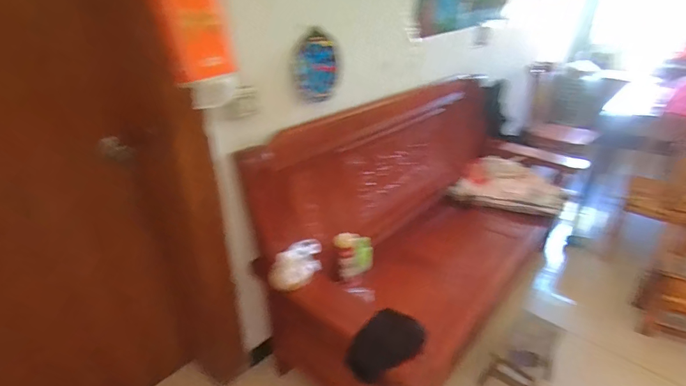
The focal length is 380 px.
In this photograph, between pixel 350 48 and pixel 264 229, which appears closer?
pixel 264 229

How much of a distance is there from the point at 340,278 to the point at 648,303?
151.1cm

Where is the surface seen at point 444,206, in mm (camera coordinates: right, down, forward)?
(545, 73, 2039)

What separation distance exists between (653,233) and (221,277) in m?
2.146

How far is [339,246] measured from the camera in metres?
1.457

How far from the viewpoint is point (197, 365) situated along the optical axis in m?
1.583

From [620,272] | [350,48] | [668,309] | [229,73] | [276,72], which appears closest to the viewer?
[229,73]

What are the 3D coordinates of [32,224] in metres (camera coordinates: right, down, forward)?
(-0.967, 0.098, 1.188)

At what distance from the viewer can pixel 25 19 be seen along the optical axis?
0.957m

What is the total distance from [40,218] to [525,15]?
8.952 feet

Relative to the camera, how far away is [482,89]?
2.256 meters

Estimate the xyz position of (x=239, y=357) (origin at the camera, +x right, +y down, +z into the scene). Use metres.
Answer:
(-0.430, 0.681, 1.580)

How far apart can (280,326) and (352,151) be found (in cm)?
77.5

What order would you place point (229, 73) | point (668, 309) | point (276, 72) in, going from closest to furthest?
1. point (229, 73)
2. point (276, 72)
3. point (668, 309)

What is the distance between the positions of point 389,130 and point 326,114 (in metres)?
0.428

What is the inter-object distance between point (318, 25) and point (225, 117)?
1.593ft

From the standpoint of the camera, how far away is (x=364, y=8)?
57.67 inches

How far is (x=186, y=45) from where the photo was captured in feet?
3.062

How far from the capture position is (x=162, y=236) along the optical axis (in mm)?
1480

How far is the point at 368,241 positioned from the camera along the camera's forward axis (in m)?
1.585

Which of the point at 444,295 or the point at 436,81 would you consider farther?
the point at 436,81

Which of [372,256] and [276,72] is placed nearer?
[276,72]

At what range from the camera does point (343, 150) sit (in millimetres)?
1581
